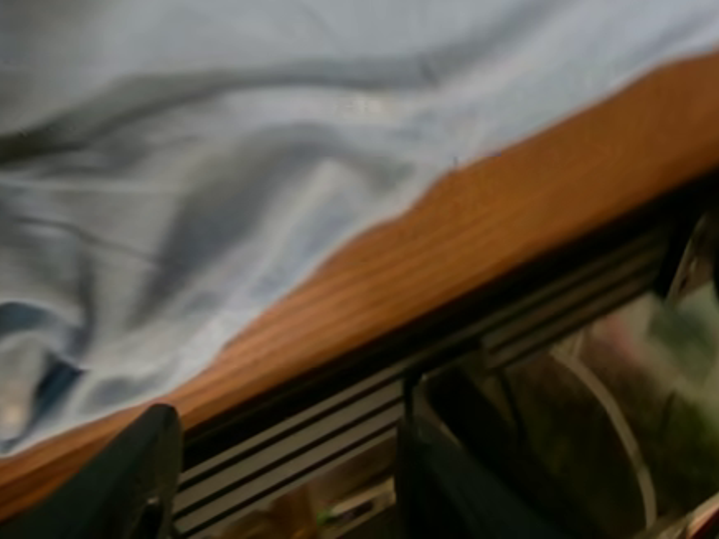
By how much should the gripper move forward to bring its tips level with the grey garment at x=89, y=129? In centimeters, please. approx. 8.2 cm
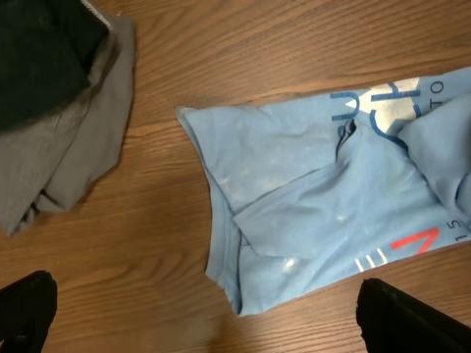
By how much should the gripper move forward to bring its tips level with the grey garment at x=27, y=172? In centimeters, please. approx. 20.5 cm
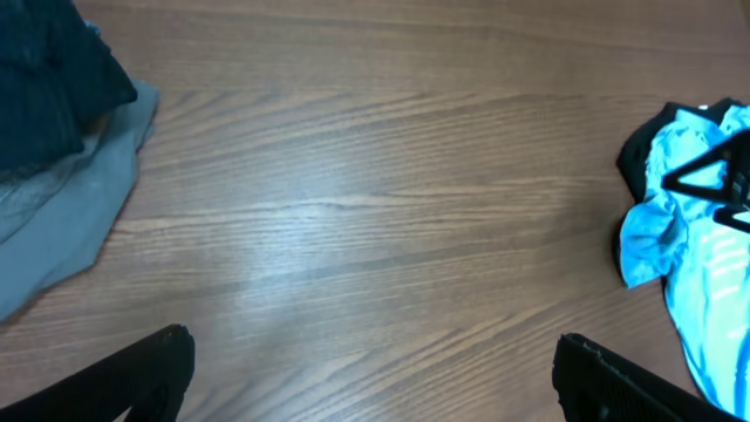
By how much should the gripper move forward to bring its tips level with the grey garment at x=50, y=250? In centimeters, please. approx. 16.0 cm
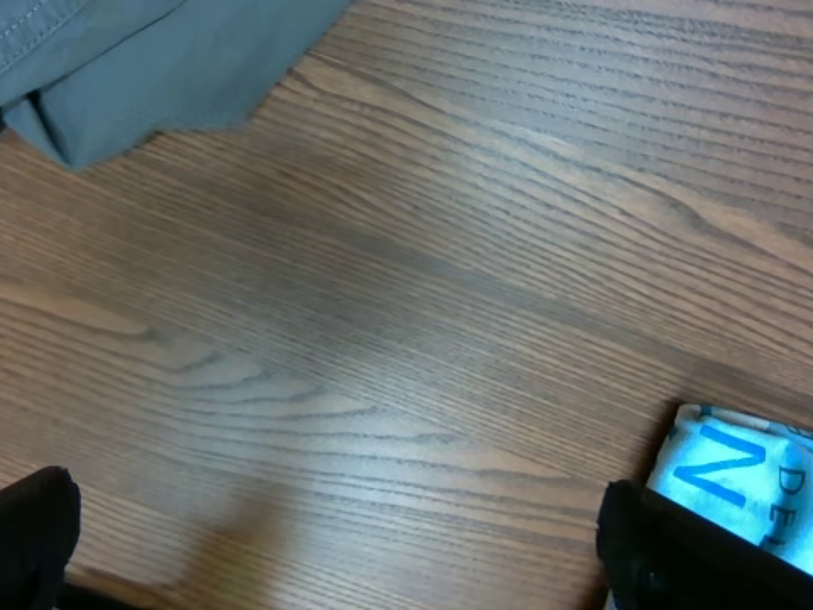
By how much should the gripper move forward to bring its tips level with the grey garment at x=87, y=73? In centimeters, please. approx. 15.4 cm
